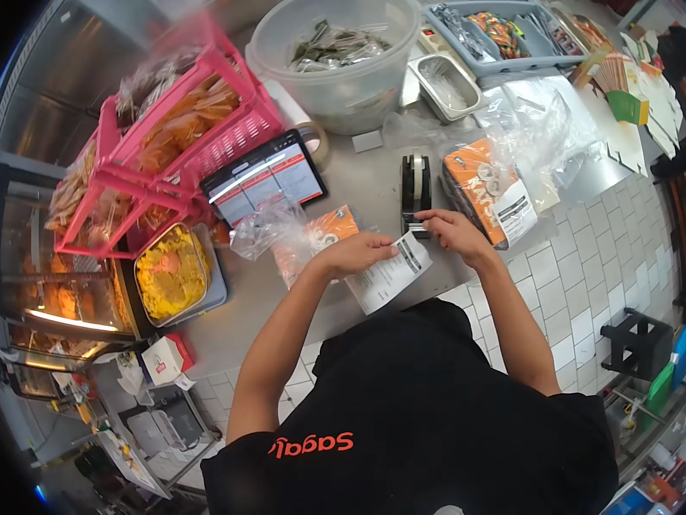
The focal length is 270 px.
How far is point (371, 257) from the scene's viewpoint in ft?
1.326

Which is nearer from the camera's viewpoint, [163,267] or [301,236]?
[301,236]

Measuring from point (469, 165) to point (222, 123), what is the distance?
44.8 centimetres

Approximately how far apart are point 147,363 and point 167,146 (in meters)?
0.640

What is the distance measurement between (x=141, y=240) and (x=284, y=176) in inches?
23.69

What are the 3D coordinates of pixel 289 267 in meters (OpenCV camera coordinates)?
(-0.105, 0.019, 0.513)

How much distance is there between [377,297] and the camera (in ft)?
1.439

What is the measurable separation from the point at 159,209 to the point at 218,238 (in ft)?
0.697

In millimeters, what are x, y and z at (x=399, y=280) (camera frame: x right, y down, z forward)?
(97, 40, 444)

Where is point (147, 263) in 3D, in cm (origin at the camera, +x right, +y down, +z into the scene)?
(-56.5, 2.2, 60.6)

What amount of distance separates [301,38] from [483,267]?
0.590m

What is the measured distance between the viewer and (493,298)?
1.211ft

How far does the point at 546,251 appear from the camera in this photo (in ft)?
3.948

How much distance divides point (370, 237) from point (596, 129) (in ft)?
2.252

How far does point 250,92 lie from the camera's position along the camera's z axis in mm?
375

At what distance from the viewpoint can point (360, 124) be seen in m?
0.508

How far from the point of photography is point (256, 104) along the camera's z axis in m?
0.408

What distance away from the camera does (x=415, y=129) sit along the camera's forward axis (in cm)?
45.8

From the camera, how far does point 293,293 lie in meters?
0.384
